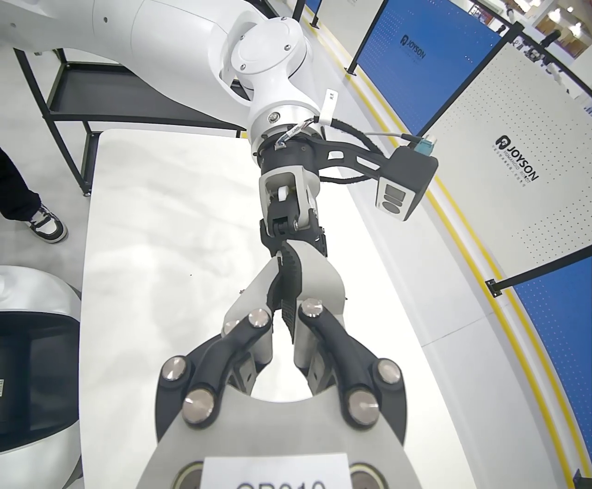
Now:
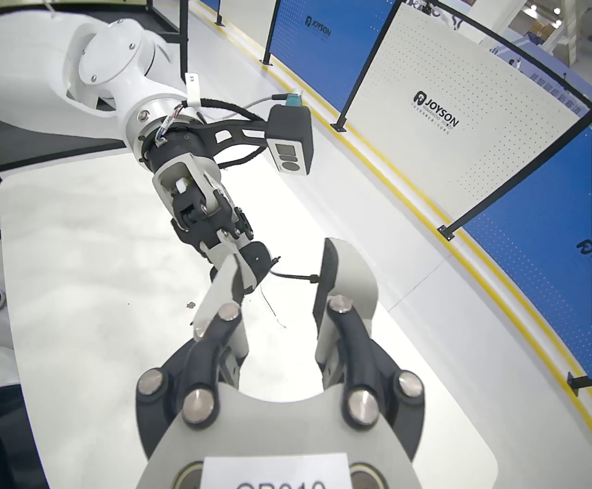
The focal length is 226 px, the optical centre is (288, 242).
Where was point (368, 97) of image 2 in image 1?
[447, 128]
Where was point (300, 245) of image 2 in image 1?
[353, 265]
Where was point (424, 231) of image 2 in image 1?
[472, 280]
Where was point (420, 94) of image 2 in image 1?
[503, 138]
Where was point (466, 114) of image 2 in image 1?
[548, 171]
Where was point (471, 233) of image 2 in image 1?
[520, 295]
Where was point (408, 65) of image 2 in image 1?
[499, 105]
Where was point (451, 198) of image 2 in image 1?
[509, 254]
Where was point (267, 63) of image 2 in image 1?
[351, 72]
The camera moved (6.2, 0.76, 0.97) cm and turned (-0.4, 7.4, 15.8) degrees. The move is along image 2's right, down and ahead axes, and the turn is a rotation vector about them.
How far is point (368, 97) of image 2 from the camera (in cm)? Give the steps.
Match in image 1: (447, 128)
Lens distortion: too large to triangulate
Depth ≈ 169.8 cm
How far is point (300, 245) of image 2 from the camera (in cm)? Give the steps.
Match in image 1: (353, 265)
Lens distortion: small
Without the rotation = (353, 265) rotated by (0.4, -7.4, -15.8) degrees = (326, 249)
Disparity in x = 326 - 300 = 26 px
Pixels from centre = 326 - 288 = 38 px
Depth = (focal length · move right - pixels from centre · move ahead) / disparity = (226 · 6.2 - 38 · 0.97) / 26 = (1401.2 - 36.86) / 26 = 1364.34 / 26 = 52.5 cm
